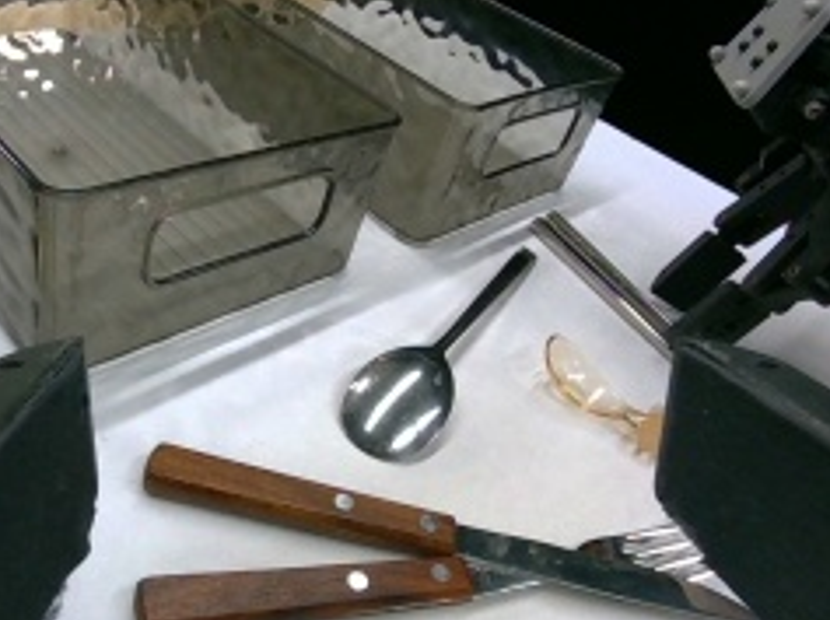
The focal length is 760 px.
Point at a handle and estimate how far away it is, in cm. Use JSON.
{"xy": [187, 604], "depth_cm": 20.0}
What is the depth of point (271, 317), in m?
0.310
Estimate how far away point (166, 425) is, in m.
0.256
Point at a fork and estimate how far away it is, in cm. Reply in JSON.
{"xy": [656, 544], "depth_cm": 26.6}
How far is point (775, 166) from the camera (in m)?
0.347
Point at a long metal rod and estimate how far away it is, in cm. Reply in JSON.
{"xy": [551, 229], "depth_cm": 41.0}
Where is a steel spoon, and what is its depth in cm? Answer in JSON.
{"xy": [397, 394], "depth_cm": 27.9}
